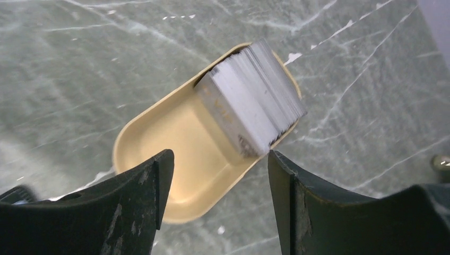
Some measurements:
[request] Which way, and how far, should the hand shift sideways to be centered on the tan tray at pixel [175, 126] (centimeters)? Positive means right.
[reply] -5.0
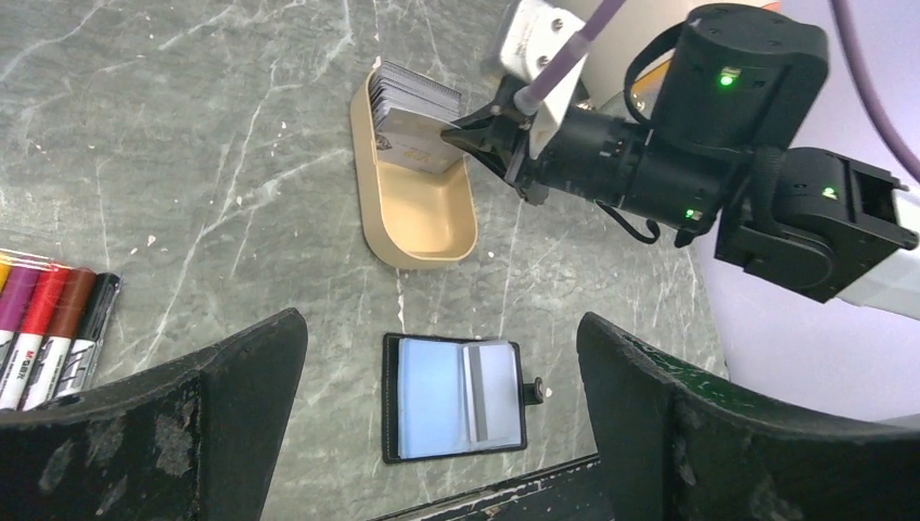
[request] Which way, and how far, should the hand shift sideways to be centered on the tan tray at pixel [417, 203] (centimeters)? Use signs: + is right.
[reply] -3.7
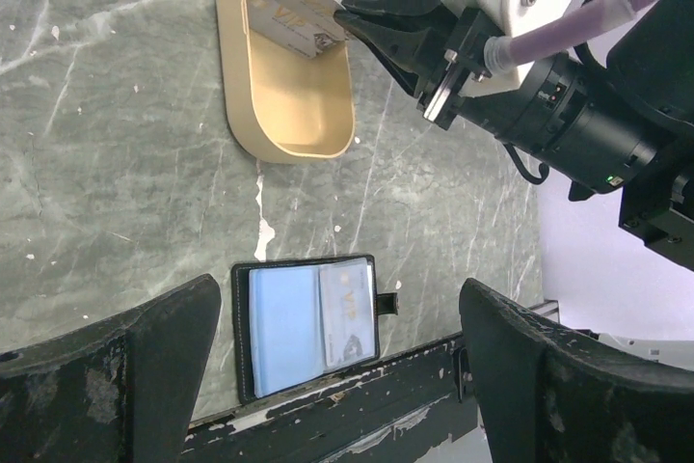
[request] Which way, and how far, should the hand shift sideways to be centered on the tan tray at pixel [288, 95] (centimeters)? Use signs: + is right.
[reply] -5.3
